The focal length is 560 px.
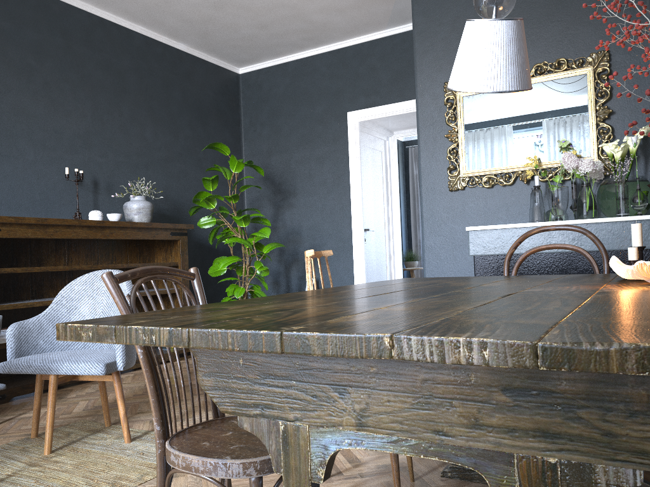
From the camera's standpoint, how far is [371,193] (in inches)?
236

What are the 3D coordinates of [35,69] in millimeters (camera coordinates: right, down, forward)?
(-2180, -1378, 4233)

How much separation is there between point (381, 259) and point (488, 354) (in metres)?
5.56

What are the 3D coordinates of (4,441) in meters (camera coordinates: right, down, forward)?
(-1.55, 0.92, 2.72)

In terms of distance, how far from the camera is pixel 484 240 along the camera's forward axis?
10.7ft

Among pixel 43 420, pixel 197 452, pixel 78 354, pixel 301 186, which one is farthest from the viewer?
pixel 301 186

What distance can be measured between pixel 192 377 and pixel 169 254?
1366mm

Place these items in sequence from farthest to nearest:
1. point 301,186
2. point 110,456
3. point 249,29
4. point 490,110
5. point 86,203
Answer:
point 301,186, point 249,29, point 86,203, point 490,110, point 110,456

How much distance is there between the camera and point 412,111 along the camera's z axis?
531cm

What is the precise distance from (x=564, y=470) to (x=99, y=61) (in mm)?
4942

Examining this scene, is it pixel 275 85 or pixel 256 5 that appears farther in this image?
pixel 275 85

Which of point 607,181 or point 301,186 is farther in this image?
point 301,186

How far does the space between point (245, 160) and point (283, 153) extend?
51cm

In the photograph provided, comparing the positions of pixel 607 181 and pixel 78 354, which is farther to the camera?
pixel 607 181

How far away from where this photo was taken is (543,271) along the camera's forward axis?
3.12 m

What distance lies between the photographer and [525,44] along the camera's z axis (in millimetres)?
757

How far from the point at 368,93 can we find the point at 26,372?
13.4ft

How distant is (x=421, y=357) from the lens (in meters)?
0.64

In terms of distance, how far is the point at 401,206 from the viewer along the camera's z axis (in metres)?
10.3

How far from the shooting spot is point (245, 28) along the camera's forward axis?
17.3 ft

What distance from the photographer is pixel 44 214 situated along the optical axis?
4.25m

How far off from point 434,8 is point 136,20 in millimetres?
2651

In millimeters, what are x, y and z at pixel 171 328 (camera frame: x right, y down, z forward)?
(-231, 115, 845)
